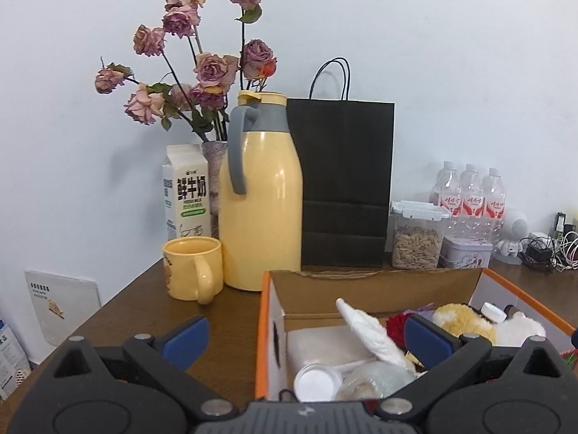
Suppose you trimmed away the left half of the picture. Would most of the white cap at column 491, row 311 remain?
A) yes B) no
A) yes
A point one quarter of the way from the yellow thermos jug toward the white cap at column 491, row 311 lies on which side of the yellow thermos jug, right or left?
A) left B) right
B) right
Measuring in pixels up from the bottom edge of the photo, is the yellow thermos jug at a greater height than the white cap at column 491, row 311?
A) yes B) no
A) yes
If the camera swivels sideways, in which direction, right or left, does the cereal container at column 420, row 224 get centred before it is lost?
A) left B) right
B) right
